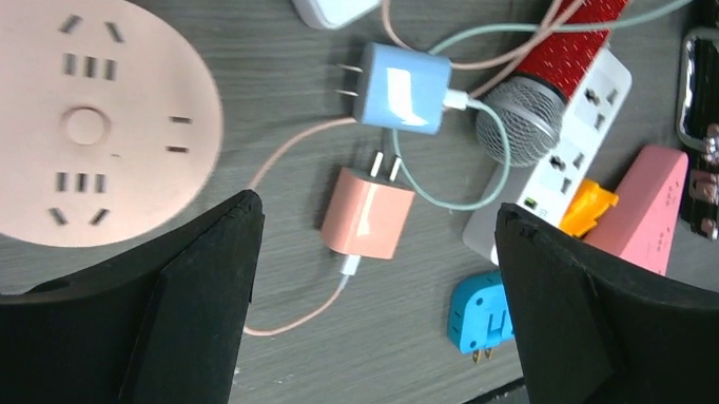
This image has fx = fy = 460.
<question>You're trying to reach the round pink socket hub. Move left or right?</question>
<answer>left</answer>
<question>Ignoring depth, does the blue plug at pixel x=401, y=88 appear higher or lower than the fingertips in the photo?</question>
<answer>higher</answer>
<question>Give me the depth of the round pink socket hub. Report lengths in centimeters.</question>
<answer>16.9</answer>
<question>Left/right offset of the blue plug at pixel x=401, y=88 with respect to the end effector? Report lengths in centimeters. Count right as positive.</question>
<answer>1.0</answer>
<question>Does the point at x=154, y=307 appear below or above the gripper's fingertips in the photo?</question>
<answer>below</answer>
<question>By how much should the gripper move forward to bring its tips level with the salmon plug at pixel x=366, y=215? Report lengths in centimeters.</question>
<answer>5.0</answer>
